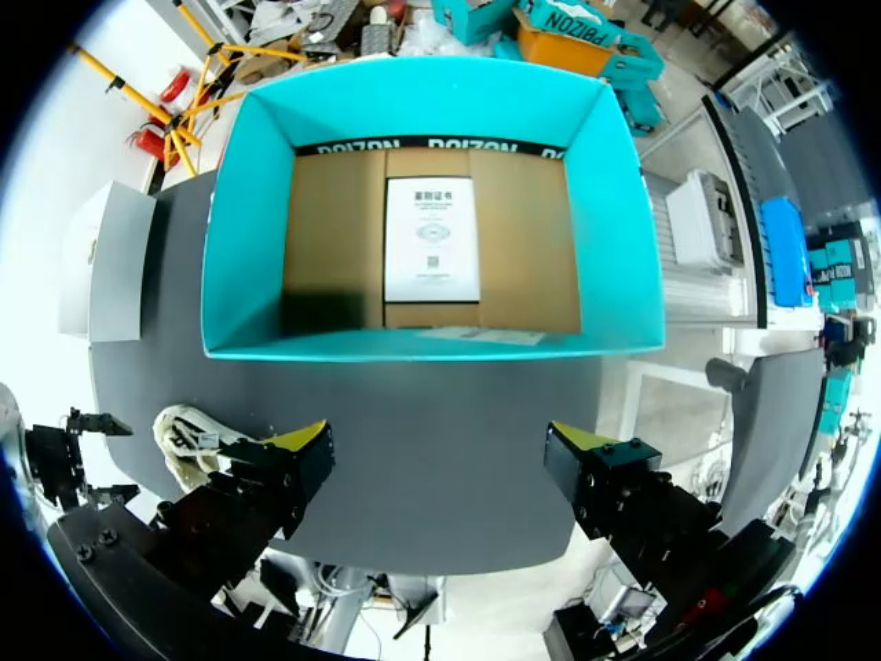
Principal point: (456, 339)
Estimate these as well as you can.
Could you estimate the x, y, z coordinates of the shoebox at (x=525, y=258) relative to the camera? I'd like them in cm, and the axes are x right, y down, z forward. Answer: (10.3, -8.5, 34.5)
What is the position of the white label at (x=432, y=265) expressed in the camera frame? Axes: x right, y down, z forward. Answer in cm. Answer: (-1.1, -7.4, 34.7)
